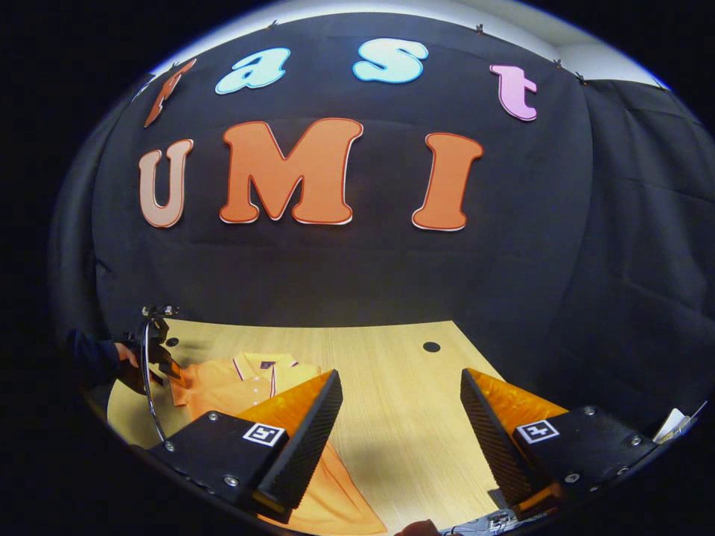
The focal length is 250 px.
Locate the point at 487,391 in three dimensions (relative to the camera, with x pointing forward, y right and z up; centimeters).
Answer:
(9.7, 6.6, -7.5)

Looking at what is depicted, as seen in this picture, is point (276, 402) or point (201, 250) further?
point (201, 250)

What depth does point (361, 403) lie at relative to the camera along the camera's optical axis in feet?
1.396

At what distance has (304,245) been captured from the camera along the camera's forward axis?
642 millimetres

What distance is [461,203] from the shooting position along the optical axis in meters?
0.608

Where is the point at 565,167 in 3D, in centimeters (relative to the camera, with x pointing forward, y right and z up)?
(51.4, 68.8, 40.9)

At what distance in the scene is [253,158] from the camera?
0.531 metres

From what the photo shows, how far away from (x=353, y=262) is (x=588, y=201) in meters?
0.916

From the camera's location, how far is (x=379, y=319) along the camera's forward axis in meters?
0.757

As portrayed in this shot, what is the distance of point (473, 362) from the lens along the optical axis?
0.541 metres

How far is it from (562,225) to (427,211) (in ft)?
1.724

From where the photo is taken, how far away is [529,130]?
49.2cm

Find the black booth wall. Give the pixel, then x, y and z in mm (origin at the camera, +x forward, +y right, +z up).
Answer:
(378,275), at (691, 61, -23)

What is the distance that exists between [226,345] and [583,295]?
3.867ft

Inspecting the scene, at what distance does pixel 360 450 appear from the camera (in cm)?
30.1

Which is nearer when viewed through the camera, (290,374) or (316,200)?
(290,374)

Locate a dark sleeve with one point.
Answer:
(91, 356)

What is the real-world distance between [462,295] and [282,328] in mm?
605

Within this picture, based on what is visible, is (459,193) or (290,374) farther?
(459,193)
